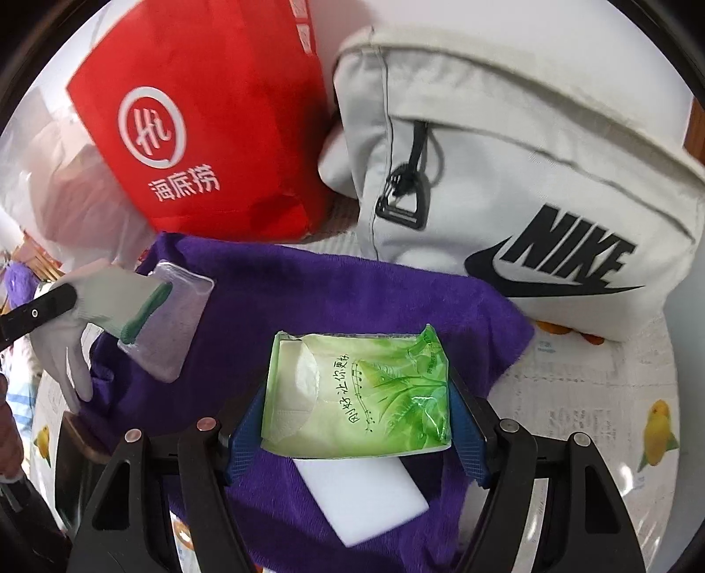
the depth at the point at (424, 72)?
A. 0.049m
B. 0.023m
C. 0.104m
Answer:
C
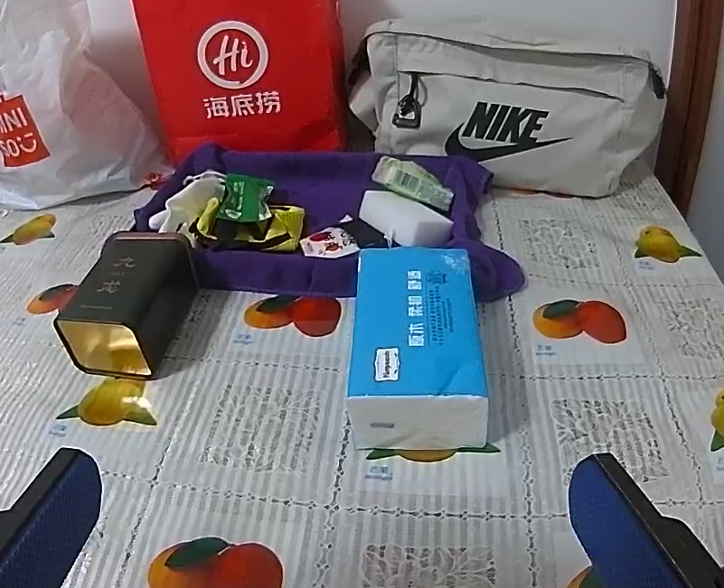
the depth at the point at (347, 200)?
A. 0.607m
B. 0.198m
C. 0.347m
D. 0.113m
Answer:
A
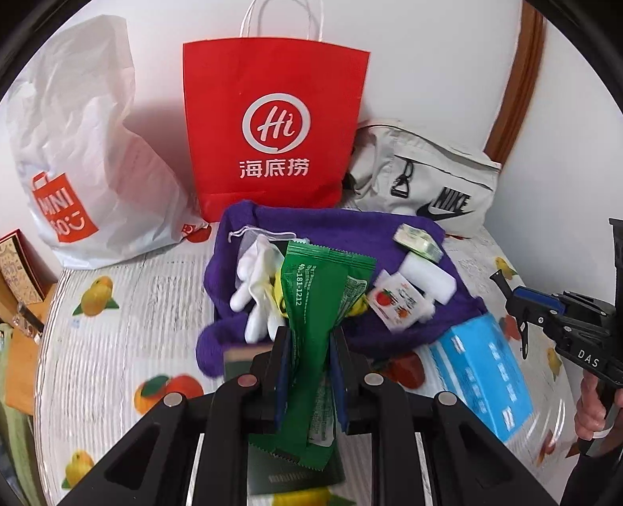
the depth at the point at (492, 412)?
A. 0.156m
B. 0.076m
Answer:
A
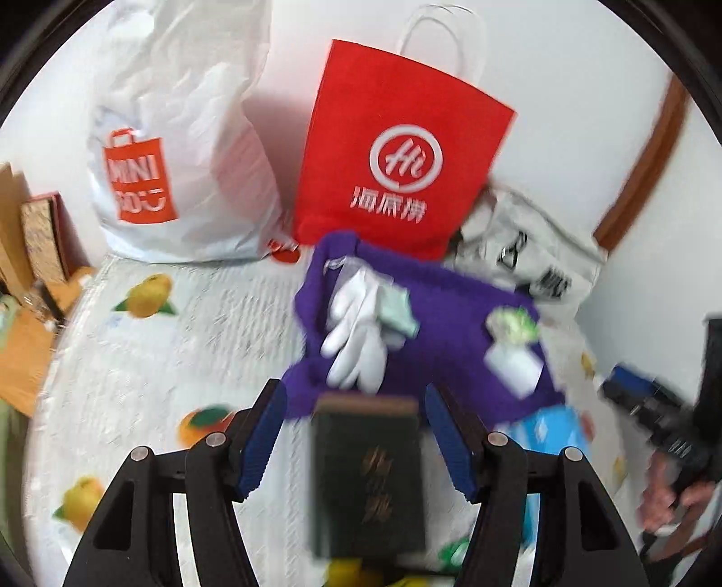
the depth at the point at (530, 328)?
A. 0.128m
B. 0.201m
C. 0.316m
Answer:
C
